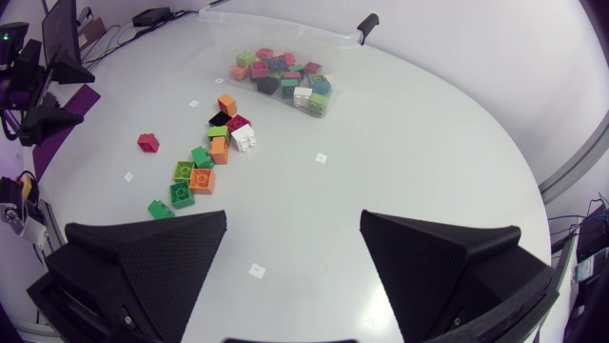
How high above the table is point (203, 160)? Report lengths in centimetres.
Its height is 3.1 cm.
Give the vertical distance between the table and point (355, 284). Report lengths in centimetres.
It's 0.0 cm up.
